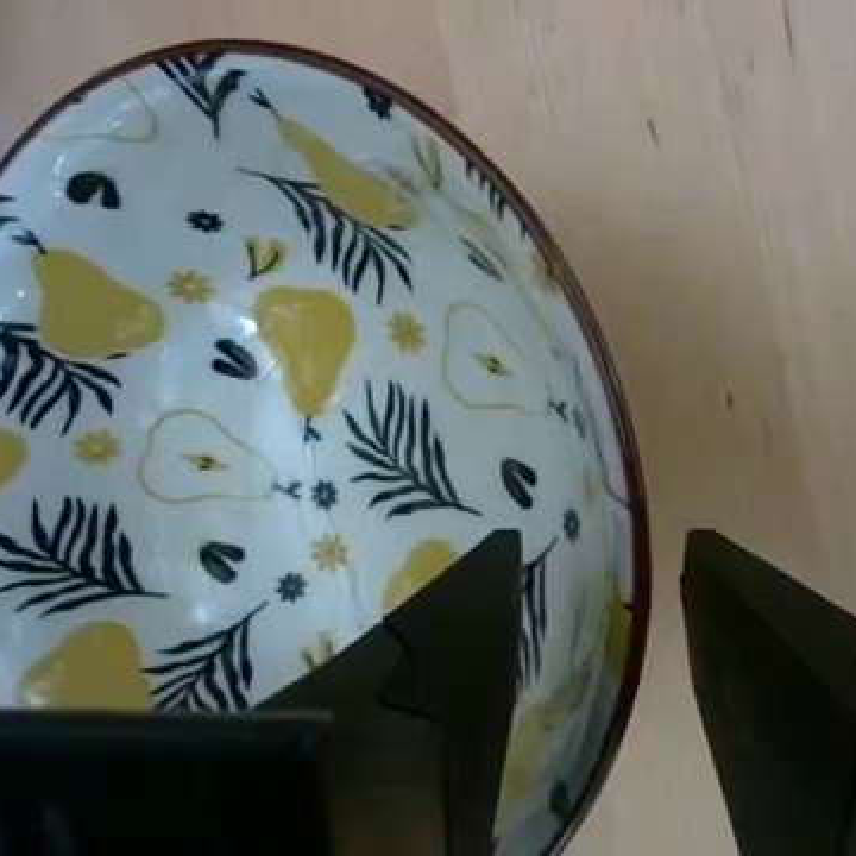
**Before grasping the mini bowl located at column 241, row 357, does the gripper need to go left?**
yes

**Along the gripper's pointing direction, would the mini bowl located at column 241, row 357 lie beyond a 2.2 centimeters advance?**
yes

